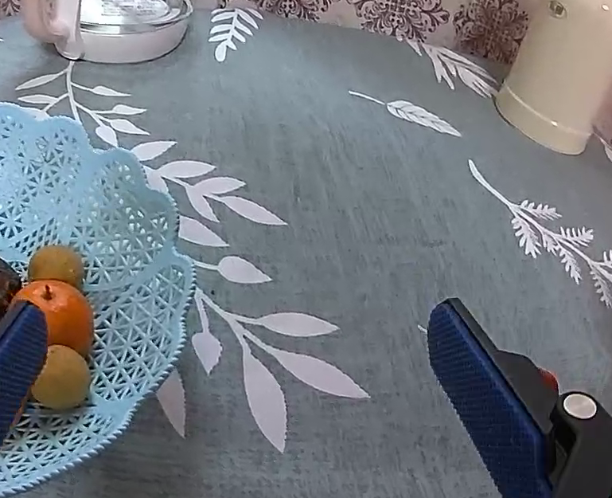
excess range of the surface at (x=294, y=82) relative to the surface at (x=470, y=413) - 341 mm
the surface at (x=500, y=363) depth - 92 mm
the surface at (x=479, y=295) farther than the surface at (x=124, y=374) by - 117 mm
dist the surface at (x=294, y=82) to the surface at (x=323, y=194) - 159 mm
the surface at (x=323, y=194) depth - 334 mm
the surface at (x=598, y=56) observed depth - 421 mm
